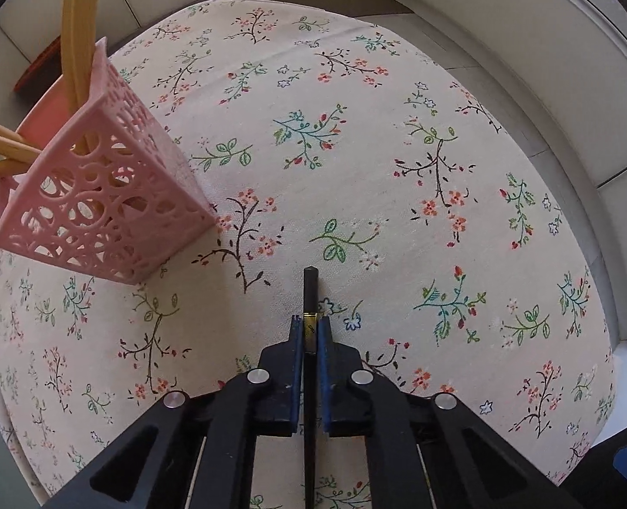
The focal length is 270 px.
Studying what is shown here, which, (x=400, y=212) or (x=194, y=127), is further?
(x=194, y=127)

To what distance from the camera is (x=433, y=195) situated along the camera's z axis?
141 millimetres

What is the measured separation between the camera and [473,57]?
50.8cm

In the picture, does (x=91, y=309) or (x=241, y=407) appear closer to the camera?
(x=241, y=407)

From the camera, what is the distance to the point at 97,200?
0.238 ft

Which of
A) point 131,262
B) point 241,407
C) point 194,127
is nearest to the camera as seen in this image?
point 241,407

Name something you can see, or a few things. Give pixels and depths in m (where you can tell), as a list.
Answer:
- flowered tablecloth (356, 149): 0.149 m
- pink lattice holder (99, 210): 0.078 m
- reddish-brown bin (38, 71)
- black chopstick (310, 289): 0.130 m

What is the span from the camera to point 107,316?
134 millimetres

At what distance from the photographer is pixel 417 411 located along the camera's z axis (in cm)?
6.7

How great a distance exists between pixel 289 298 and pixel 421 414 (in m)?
0.08

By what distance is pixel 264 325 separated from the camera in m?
0.13

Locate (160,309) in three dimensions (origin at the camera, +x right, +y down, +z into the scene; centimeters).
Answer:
(-8.8, 3.1, 13.4)

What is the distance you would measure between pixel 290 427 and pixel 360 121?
165 mm

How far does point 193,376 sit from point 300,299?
7.4cm

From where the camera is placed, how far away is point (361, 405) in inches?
2.74

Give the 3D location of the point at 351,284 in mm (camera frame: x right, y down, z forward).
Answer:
(19, 15, 132)

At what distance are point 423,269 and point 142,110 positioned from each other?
164 millimetres

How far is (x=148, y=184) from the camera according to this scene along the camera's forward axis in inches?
3.39
